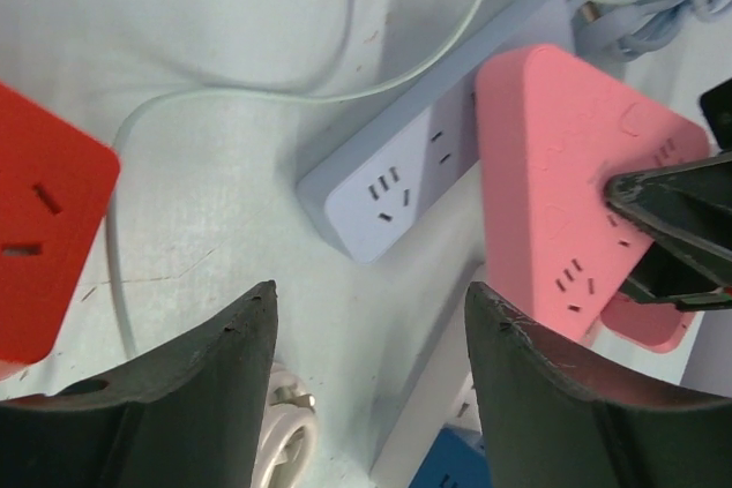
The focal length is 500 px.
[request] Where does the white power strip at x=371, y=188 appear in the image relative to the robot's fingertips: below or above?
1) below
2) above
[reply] 2
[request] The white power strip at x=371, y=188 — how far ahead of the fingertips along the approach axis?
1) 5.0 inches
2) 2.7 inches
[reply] 2
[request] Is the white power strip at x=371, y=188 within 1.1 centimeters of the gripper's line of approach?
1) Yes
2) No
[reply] 2
